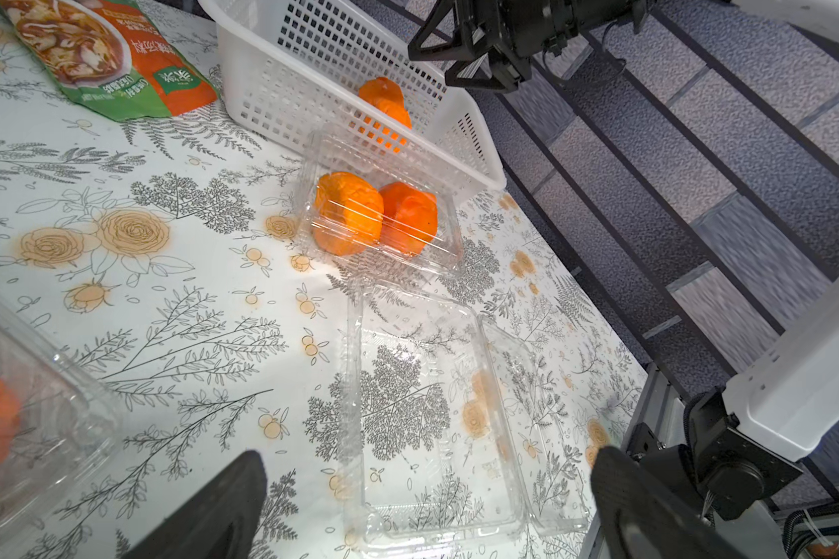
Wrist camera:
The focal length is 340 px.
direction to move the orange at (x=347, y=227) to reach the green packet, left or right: left
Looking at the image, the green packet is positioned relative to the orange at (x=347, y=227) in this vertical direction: up.
